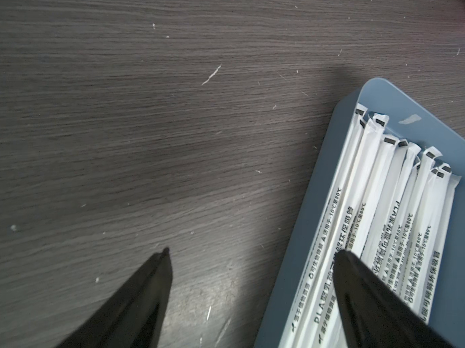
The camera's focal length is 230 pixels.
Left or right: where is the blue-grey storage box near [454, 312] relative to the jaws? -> Right.
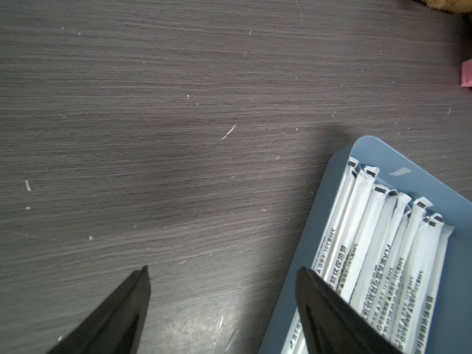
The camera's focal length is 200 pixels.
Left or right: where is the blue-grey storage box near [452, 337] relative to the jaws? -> Right.
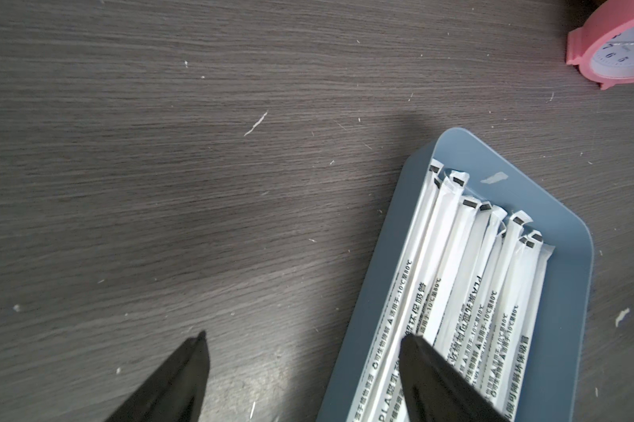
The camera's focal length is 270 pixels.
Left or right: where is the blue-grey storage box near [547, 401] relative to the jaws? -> Right.
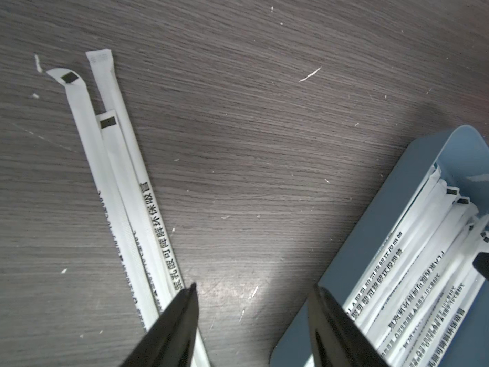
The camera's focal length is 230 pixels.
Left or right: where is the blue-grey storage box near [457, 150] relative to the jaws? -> Right.
